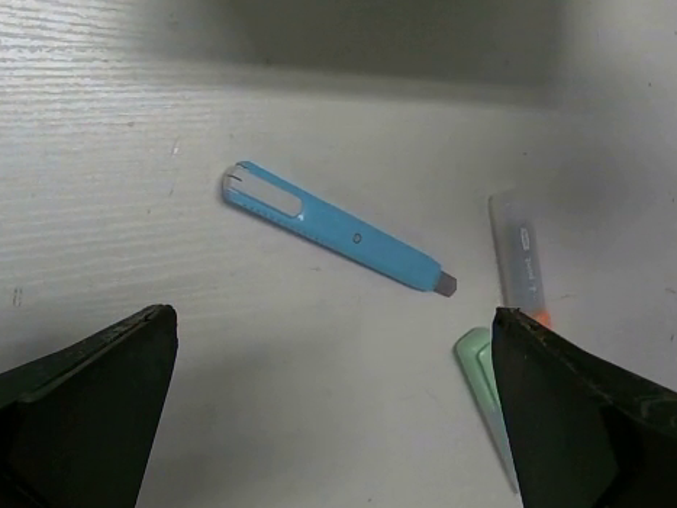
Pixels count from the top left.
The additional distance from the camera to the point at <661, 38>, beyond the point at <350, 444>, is 8.2 centimeters.
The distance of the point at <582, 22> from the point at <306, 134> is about 19.7 centimeters.
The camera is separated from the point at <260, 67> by 24.8 centimeters.
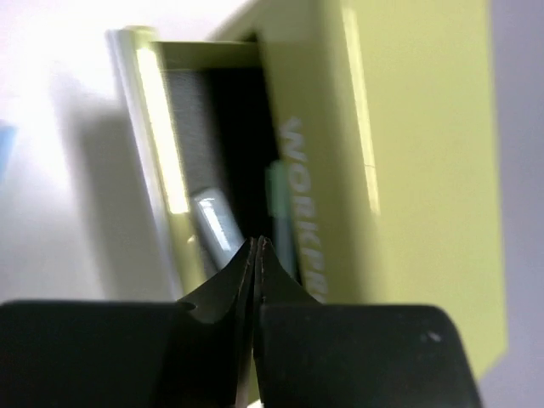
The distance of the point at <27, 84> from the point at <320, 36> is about 23.2 centimeters.
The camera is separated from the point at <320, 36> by 15.8 centimeters.
